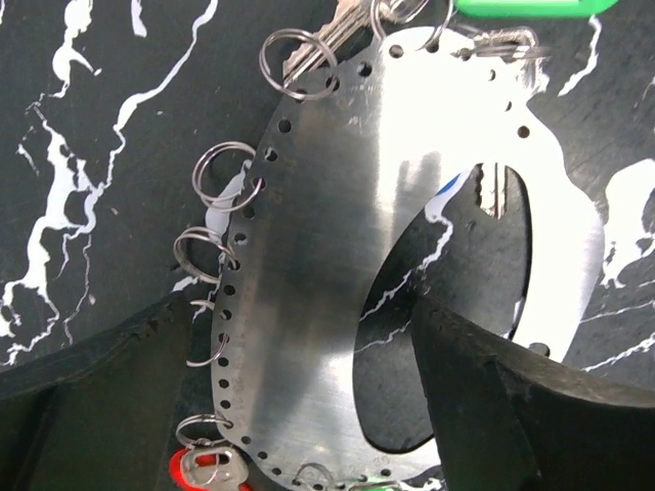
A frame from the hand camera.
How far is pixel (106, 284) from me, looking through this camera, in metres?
0.160 metres

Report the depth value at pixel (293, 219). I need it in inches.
5.5 inches

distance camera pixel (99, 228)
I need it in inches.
6.1 inches

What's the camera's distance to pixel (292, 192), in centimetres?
13.7 centimetres

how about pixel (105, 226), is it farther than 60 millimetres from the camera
yes

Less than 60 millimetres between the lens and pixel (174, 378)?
no

